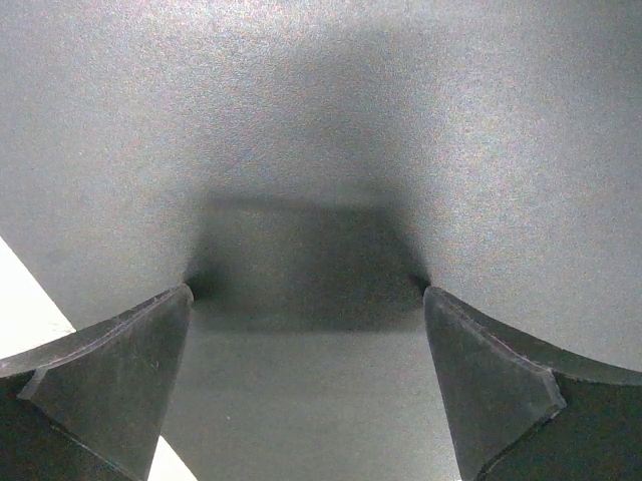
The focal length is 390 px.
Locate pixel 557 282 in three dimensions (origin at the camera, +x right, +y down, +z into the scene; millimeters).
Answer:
(89, 14, 149)

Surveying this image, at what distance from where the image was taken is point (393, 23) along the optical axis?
0.367 feet

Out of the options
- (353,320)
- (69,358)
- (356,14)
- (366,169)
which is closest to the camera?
(69,358)

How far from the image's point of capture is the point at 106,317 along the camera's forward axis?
6.17 inches

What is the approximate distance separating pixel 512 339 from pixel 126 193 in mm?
127

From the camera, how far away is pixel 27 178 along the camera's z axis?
13.3 cm

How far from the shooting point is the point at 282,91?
0.12 meters

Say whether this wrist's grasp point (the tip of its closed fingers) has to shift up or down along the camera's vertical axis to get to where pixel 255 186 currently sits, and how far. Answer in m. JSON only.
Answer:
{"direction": "up", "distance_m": 0.039}

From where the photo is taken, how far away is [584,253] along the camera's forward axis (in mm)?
143

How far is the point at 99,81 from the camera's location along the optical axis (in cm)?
12.0

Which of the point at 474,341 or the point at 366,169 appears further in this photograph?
the point at 366,169

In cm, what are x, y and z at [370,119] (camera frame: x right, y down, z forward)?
(1.5, -4.0, 12.4)

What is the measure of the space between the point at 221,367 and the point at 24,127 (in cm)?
11.3

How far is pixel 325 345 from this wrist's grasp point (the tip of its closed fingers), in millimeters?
27

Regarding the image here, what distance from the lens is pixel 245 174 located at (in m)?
0.13

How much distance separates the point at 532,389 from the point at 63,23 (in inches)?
5.96

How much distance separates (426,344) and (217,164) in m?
0.11

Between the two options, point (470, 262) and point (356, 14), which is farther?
point (470, 262)

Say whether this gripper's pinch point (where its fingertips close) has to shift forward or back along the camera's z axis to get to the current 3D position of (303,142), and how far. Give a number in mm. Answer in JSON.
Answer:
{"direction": "back", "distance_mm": 22}

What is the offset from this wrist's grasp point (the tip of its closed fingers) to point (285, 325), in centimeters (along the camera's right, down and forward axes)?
(-0.9, 1.3, 0.9)

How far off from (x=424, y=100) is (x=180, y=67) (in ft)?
0.25

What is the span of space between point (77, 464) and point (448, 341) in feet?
0.33

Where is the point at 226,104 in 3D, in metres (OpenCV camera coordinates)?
(-0.031, -0.044, 0.122)

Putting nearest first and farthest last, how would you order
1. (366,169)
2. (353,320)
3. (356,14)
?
(356,14), (366,169), (353,320)

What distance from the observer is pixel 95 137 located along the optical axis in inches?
5.00

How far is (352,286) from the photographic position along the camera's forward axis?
0.15m

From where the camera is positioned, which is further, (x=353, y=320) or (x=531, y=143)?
(x=353, y=320)
